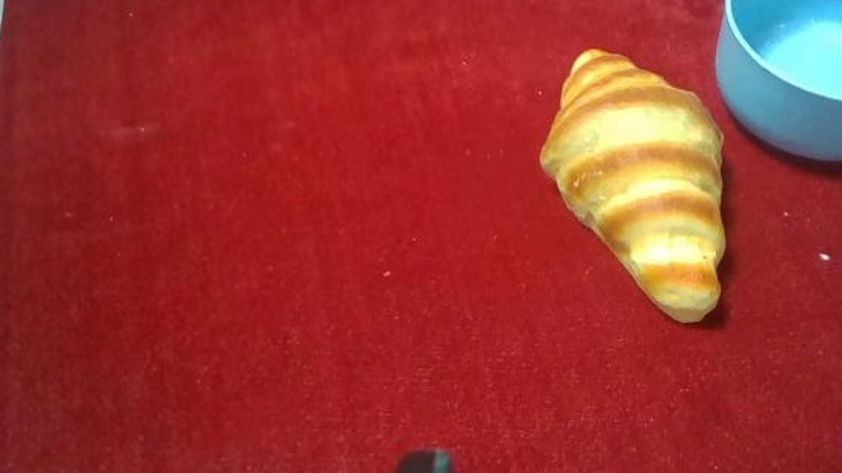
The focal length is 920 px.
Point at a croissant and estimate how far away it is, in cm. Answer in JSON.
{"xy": [633, 146], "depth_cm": 38.1}
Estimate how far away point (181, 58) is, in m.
0.461
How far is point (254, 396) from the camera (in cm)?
35.9
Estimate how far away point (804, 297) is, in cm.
39.0
